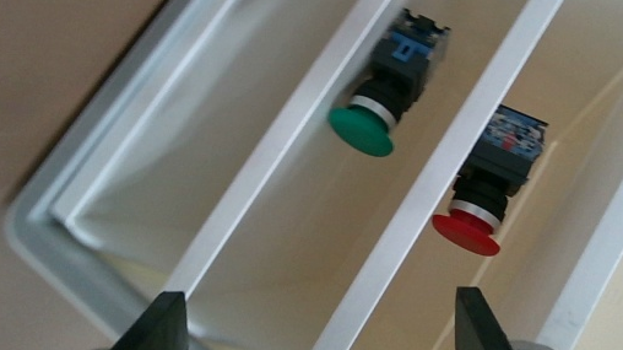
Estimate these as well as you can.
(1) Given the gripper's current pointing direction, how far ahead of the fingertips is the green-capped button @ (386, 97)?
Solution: roughly 9.0 cm
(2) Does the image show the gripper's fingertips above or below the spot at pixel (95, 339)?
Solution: above
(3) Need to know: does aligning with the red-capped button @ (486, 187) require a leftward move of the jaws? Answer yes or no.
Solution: no
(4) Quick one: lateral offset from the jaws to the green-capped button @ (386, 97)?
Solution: right: 2.8 cm
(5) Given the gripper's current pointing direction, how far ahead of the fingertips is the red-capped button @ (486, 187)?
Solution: roughly 9.1 cm
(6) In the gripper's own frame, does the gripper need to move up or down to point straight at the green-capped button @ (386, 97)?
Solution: up
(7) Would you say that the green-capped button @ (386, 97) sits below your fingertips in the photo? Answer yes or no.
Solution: no
